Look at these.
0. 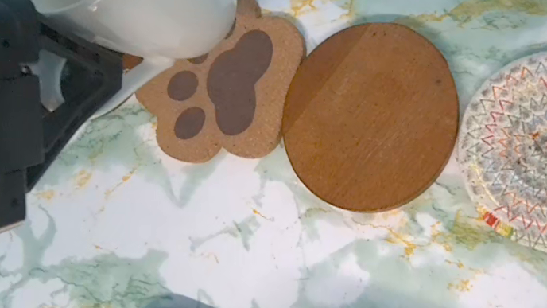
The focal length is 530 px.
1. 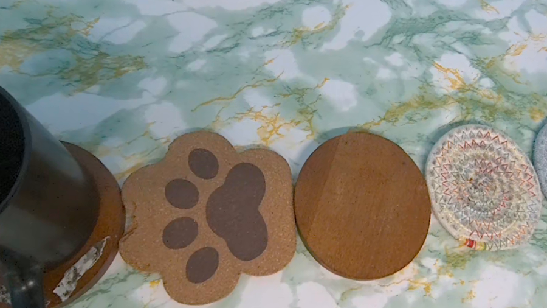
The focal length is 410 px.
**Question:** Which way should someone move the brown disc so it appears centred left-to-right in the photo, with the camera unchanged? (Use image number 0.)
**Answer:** Left.

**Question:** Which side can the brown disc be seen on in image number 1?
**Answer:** Right.

